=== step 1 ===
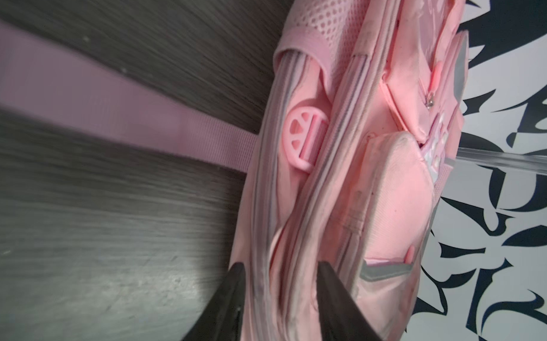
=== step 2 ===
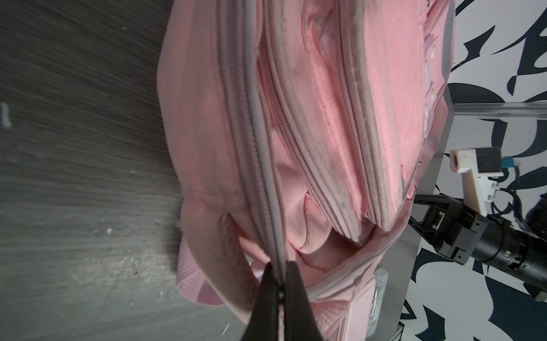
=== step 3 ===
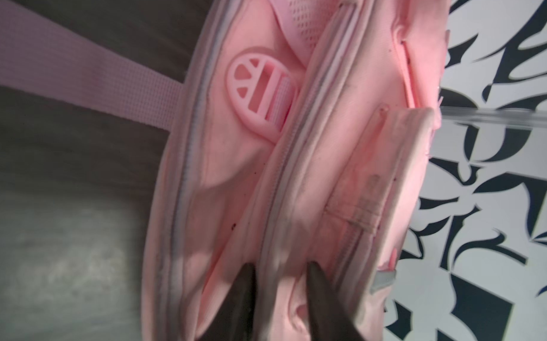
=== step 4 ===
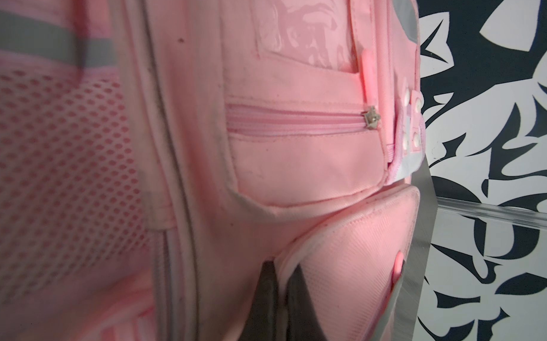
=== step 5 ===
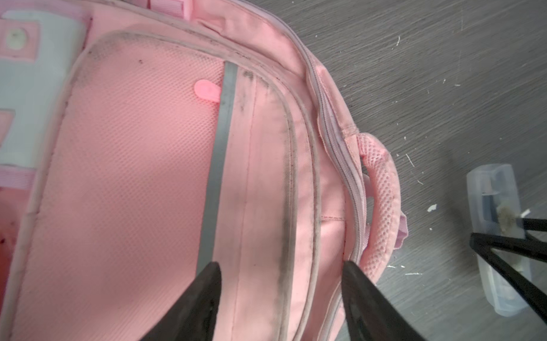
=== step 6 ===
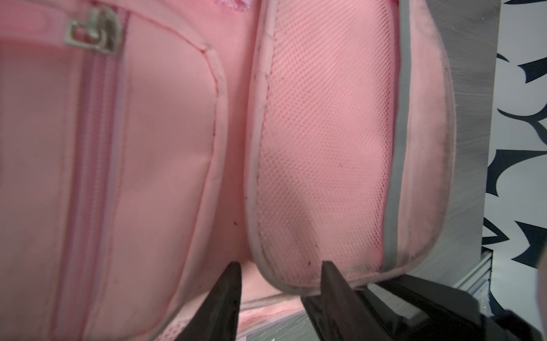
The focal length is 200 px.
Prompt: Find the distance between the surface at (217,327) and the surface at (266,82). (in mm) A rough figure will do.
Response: 87 millimeters

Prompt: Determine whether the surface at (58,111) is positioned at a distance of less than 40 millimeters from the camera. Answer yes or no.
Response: No

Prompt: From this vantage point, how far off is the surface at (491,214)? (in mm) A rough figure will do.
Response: 523 millimeters

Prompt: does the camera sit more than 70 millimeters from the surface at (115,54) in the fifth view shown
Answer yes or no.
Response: Yes

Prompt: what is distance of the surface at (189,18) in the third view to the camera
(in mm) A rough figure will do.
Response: 104 millimeters

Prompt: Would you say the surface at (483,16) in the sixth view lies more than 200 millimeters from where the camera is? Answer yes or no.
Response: Yes

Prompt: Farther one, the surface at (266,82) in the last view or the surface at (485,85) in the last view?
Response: The surface at (485,85) in the last view

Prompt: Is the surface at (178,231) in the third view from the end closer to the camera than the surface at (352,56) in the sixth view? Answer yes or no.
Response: Yes

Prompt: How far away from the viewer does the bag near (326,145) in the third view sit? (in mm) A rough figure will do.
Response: 90 millimeters

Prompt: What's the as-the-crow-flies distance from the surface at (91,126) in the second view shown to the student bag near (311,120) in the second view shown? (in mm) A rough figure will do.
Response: 117 millimeters

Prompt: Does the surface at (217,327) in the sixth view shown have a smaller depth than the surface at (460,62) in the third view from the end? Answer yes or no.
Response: Yes

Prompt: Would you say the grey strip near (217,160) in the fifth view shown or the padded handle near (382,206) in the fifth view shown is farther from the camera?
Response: The padded handle

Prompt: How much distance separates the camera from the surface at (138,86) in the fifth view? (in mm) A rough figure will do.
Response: 134 millimeters

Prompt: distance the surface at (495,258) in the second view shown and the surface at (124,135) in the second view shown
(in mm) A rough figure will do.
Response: 426 millimeters

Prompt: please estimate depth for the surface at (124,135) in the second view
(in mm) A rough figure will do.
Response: 117 millimeters

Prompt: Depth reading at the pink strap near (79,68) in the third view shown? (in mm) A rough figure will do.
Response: 84 millimeters

